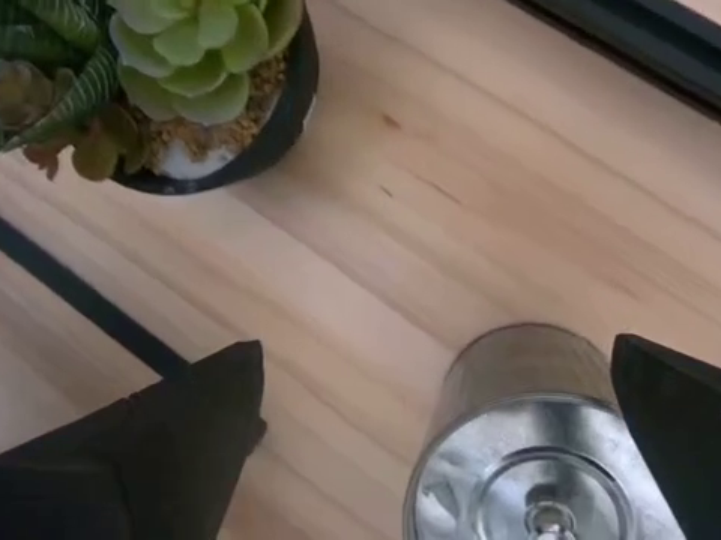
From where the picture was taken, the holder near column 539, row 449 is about 113 millimetres away.
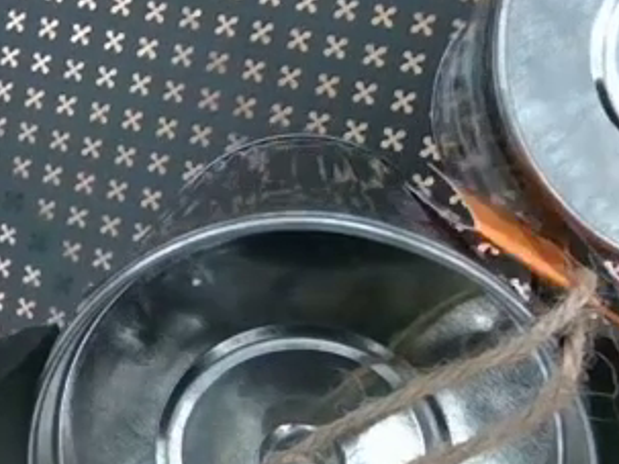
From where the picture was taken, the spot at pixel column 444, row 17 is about 195 millimetres away.
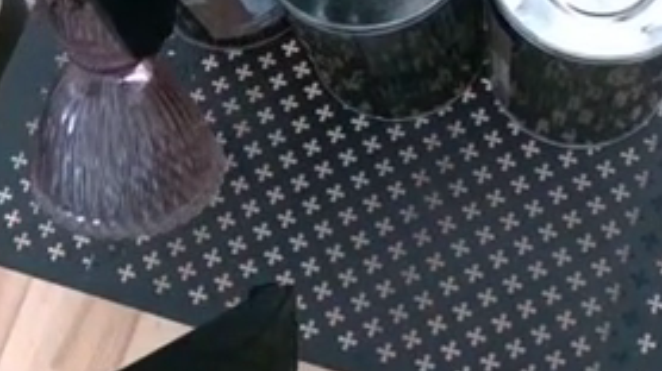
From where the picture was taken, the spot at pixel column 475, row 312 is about 301 millimetres away.
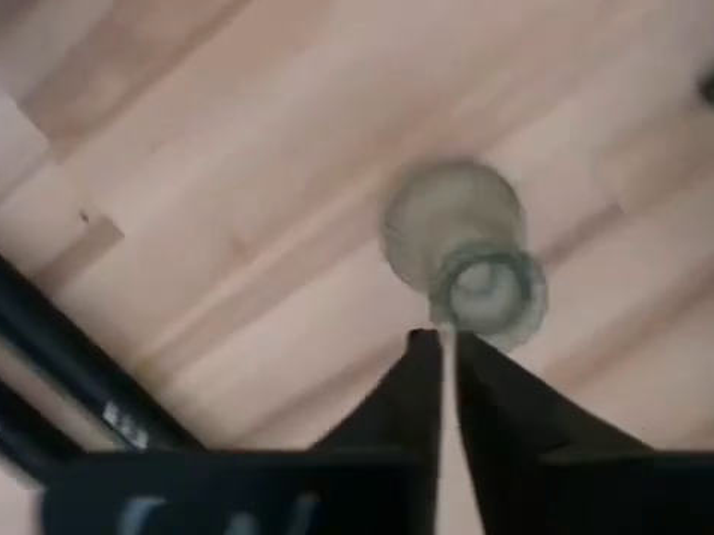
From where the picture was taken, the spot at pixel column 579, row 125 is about 218 millimetres away.
